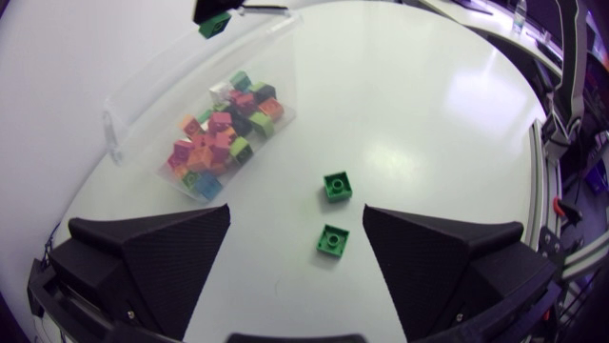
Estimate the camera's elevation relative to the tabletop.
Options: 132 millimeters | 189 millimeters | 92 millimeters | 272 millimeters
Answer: 272 millimeters
